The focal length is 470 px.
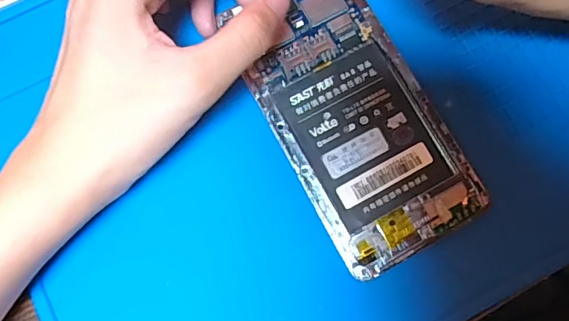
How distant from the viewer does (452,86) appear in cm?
22.1

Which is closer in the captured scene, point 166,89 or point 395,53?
point 166,89

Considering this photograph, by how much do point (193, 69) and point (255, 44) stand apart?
0.025 meters

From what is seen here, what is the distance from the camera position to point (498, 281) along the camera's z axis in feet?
0.679

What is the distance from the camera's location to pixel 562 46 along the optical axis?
0.730ft

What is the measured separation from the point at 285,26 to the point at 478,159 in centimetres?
11.1

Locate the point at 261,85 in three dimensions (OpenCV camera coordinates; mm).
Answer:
(-10, -34, 218)

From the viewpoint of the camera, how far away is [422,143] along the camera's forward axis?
21.4cm

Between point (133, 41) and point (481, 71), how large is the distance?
0.158 meters

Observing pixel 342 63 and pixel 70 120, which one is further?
pixel 342 63

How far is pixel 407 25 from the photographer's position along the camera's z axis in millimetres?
227

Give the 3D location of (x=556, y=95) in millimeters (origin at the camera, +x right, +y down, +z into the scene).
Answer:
(131, -32, 221)

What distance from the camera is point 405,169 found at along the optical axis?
21.3 cm

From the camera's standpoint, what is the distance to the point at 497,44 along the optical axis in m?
0.224

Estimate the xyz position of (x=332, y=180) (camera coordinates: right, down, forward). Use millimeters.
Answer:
(22, 9, 213)

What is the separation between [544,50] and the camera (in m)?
0.223

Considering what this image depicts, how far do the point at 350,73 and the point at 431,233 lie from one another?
82 millimetres

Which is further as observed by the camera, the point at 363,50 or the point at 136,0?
the point at 363,50

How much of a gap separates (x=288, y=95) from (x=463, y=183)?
0.089 metres

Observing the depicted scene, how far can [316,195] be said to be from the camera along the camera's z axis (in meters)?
0.211

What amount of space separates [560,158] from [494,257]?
0.187 feet
